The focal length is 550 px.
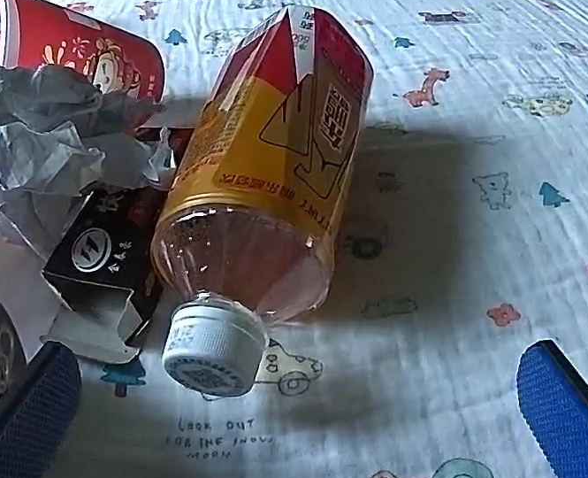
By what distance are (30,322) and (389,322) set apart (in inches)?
5.92

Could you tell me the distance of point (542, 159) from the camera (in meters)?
0.279

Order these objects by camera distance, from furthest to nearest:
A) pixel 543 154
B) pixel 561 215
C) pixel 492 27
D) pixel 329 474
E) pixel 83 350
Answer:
pixel 492 27
pixel 543 154
pixel 561 215
pixel 83 350
pixel 329 474

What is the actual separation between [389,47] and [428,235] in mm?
192

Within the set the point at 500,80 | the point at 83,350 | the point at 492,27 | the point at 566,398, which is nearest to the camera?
the point at 566,398

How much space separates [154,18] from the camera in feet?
1.429

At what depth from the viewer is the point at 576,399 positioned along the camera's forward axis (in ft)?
0.285

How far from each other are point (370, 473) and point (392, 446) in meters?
0.012

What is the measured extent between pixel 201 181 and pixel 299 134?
0.040 m

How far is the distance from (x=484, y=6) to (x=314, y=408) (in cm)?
40.5

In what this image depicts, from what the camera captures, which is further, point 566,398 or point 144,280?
point 144,280

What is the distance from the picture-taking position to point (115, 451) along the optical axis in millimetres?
174

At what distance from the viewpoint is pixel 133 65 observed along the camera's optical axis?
269 mm

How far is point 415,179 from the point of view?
0.271m

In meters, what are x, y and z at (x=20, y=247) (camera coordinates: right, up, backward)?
(-0.134, -0.006, -0.244)

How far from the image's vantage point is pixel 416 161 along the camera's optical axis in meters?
0.282

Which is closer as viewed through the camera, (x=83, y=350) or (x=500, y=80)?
(x=83, y=350)

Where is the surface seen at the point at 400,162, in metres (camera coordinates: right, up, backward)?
(0.056, 0.040, -0.281)

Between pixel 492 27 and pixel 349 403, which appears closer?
pixel 349 403

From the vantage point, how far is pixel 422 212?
25.3 cm

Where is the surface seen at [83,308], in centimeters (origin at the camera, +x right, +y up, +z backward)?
(-8.6, -2.9, -21.1)

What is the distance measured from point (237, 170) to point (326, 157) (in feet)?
0.126

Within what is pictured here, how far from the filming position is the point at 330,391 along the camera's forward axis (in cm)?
19.0
